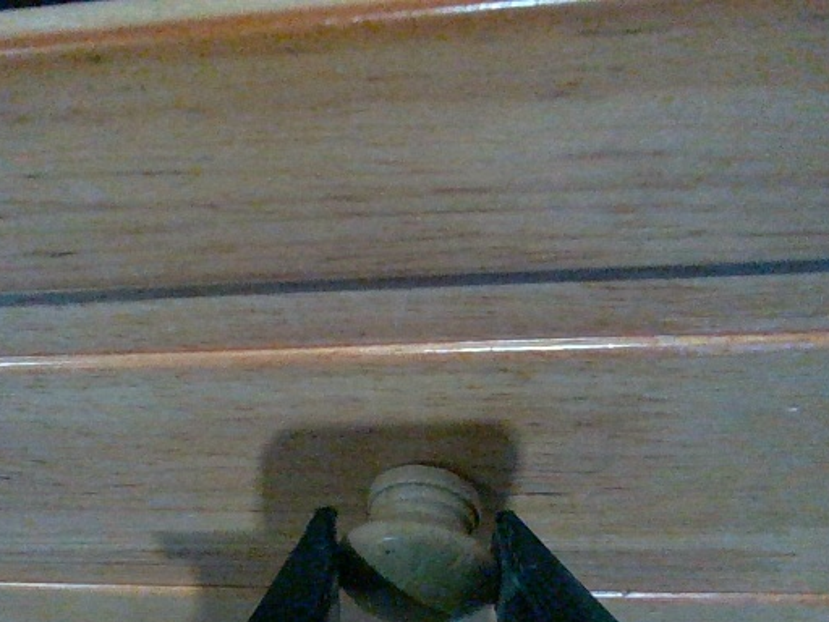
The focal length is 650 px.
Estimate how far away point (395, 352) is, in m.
0.08
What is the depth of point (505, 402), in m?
0.09
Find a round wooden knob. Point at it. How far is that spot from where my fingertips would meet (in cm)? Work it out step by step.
Where the fingertips would meet: at (412, 534), depth ≈ 10.2 cm
Round wooden knob: at (415, 570), depth ≈ 9.1 cm
Ahead = object depth - fingertip depth = 9.1 - 10.2 = -1.1 cm
Right of the fingertips ≈ 0.0 cm
Down from the fingertips ≈ 0.3 cm
Total distance = sqrt(ahead^2 + right^2 + down^2) = sqrt((-1.1)^2 + 0.0^2 + 0.3^2) = 1.1 cm
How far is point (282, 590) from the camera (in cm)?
7.8
